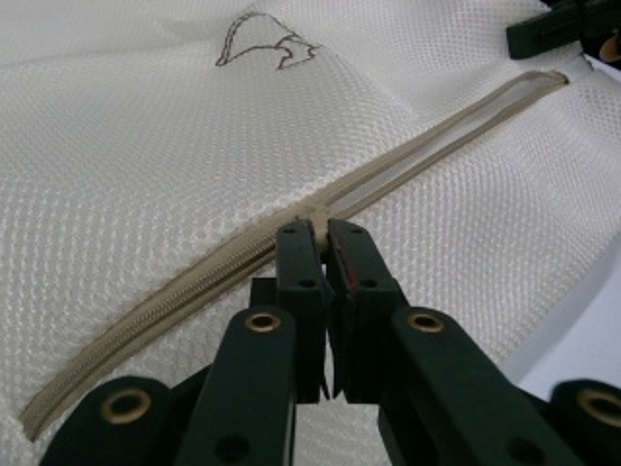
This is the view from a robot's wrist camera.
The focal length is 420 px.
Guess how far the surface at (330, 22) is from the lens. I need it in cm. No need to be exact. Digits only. 31
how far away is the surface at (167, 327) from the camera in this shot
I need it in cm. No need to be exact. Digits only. 12
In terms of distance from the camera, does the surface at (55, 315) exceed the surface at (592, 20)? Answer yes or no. No.
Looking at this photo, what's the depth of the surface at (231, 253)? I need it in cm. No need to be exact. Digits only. 14
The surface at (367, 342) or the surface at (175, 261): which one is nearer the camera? surface at (367, 342)
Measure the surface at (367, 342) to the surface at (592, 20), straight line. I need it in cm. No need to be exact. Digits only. 32
